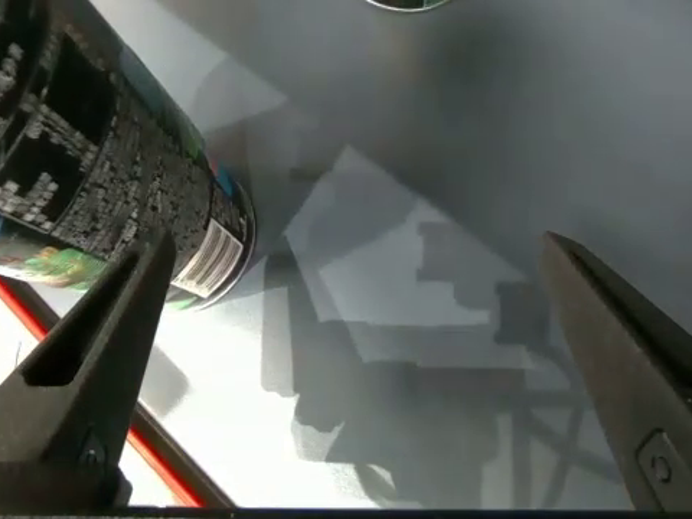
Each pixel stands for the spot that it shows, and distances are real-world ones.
The Euclidean distance from pixel (42,235) to pixel (573,38) measures 24.8 cm.
Pixel (573,38) and pixel (467,378) differ in depth, and the closer of them is pixel (467,378).
Pixel (522,400) lies at roughly 19.1 cm from the camera.
